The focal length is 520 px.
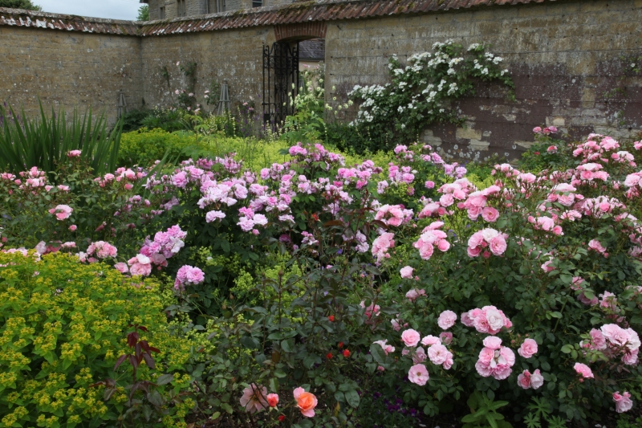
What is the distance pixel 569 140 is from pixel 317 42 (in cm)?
1393

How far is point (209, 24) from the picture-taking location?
1218 centimetres

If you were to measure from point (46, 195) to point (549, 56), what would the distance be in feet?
21.0

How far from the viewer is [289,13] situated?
408 inches

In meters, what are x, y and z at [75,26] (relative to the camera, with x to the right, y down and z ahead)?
(-6.23, -4.76, 13.12)

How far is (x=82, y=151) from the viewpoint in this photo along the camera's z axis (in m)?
4.02

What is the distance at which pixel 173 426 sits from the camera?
1.84 meters

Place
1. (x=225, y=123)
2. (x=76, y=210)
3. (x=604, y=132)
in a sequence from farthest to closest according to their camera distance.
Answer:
1. (x=225, y=123)
2. (x=604, y=132)
3. (x=76, y=210)

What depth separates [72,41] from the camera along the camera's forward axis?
13180 millimetres

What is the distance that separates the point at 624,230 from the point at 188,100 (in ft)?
39.9

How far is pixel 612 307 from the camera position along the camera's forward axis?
2244 mm

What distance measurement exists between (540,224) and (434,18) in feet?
21.3

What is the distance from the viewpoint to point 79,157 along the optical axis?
3.67 m

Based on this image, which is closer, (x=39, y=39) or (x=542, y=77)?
(x=542, y=77)

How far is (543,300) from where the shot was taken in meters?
2.19

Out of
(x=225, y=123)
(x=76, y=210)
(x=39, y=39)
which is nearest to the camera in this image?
(x=76, y=210)

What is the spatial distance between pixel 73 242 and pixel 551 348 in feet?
7.98

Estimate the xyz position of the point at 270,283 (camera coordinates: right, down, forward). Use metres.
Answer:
(-0.23, 0.31, 2.29)

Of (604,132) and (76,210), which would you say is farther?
(604,132)

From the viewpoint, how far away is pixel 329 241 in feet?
10.9

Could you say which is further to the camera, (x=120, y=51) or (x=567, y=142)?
(x=120, y=51)

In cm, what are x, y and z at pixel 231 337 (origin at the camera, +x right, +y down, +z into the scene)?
(-37, 52, 216)

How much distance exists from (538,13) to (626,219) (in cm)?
541
